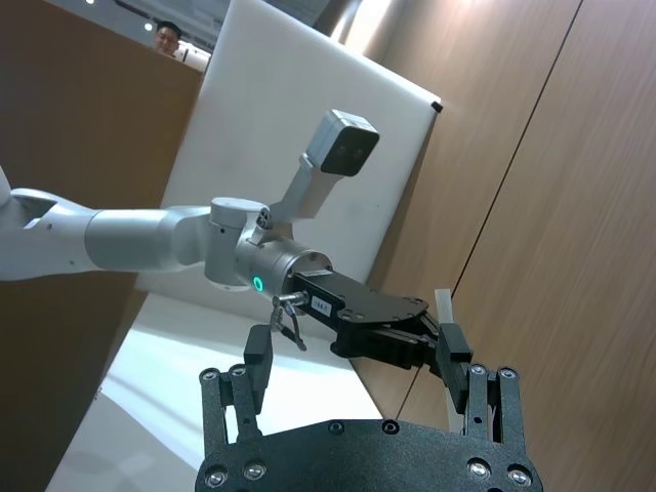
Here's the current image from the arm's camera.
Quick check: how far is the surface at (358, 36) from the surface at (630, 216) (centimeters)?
181.6 cm

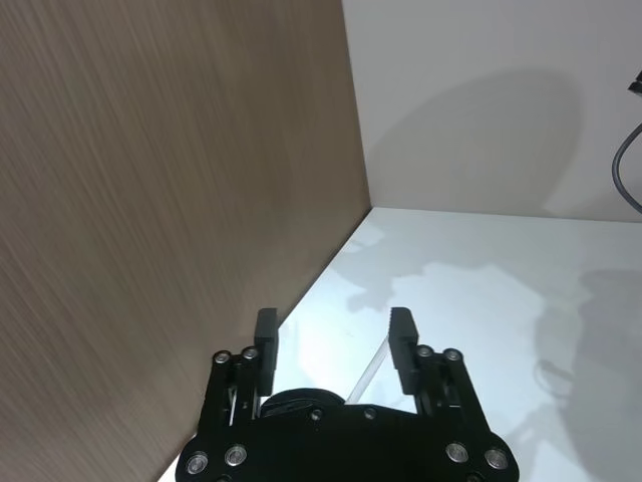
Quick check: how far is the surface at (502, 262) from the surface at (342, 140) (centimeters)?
32.1 cm

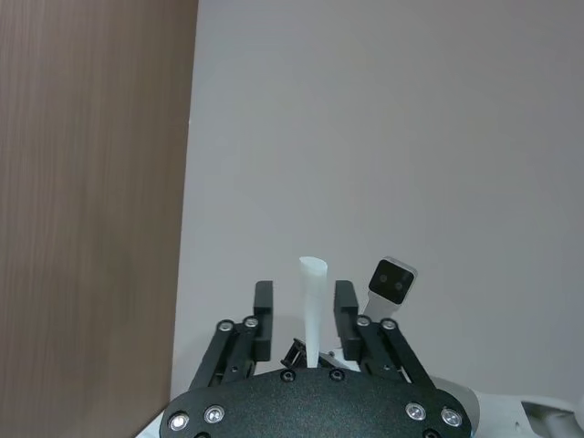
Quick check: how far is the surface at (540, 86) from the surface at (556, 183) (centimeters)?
19.6 cm

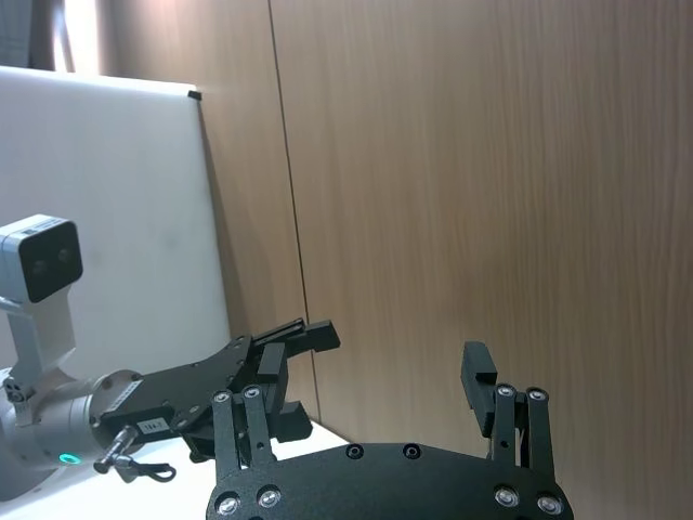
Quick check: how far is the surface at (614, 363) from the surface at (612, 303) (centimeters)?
5.3 cm

